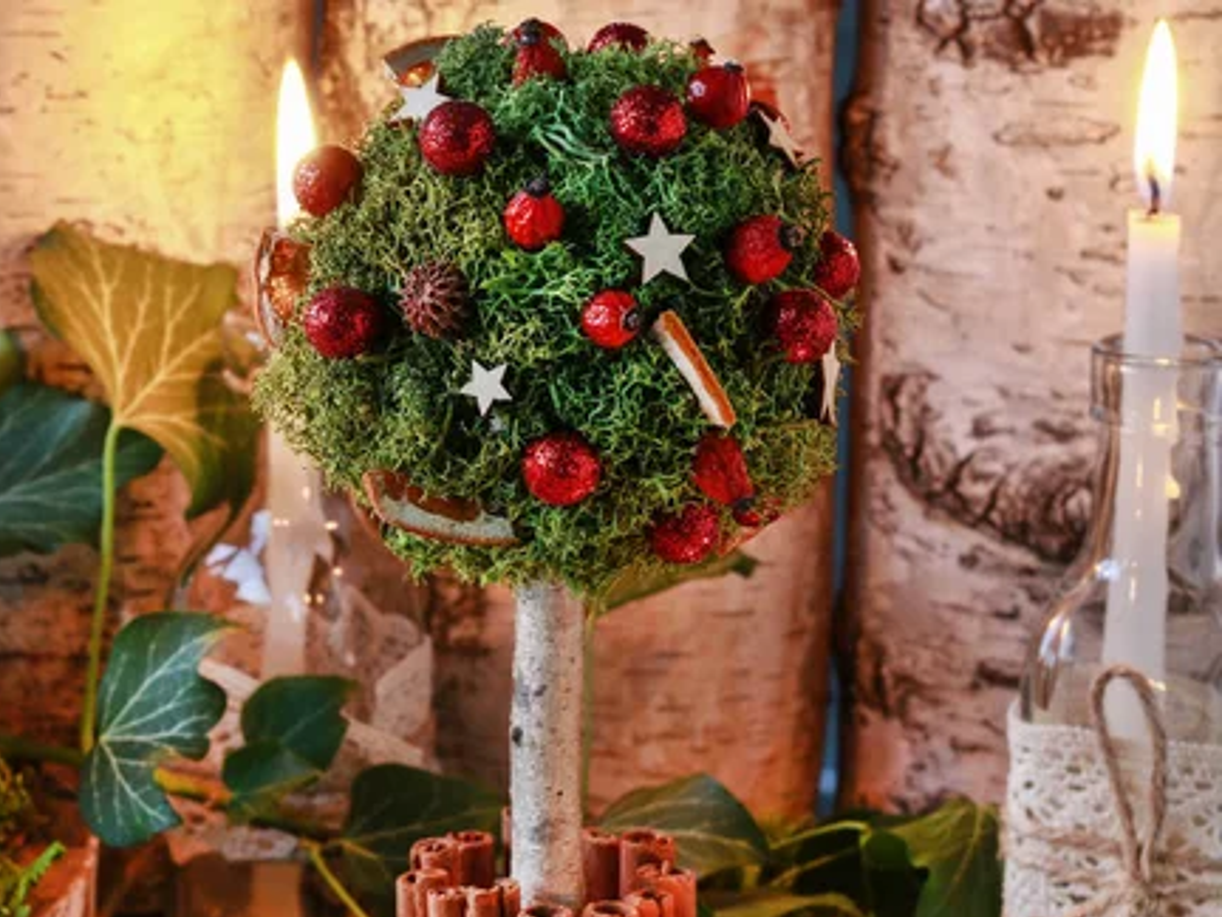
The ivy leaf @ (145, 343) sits 77.3 centimeters from the camera.
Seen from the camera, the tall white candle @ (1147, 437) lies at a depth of 69.0 centimeters.
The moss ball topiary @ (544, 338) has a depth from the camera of 57.6 centimeters.
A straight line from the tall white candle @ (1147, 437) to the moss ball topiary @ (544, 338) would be 17.0 centimeters long.
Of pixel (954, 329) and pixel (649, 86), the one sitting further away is pixel (954, 329).
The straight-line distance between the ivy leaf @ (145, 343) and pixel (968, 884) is 21.5 centimeters.
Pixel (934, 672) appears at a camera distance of 81.2 centimeters.
